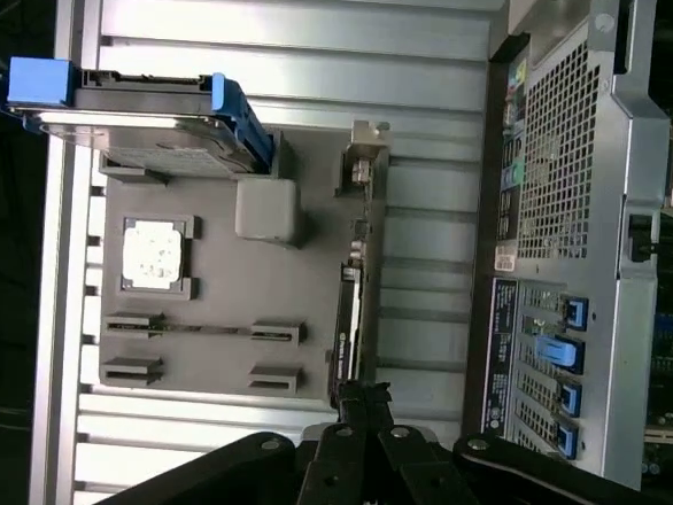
true distance the spot at (298,171) to the gpu at (347,305): 12.9cm.
true distance the spot at (639,211) to the spot at (312,0): 29.0cm.
true distance the spot at (125,137) to the spot at (619,494): 24.1cm.
true distance the spot at (36,259) to the spot at (520,14): 133.2cm.
the gpu at (347,305) minus the spot at (639,211) depth: 8.9cm.
